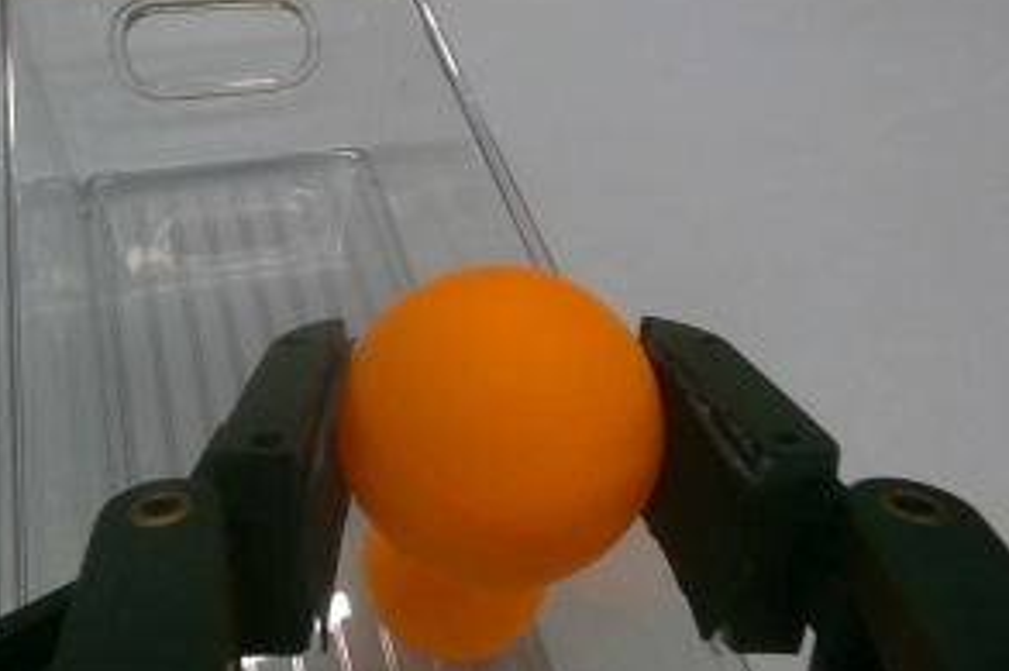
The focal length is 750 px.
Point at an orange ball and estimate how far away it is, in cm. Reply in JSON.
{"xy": [452, 617], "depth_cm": 14.2}
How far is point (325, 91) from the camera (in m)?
0.272
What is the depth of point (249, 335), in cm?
21.4
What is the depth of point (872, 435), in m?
0.225
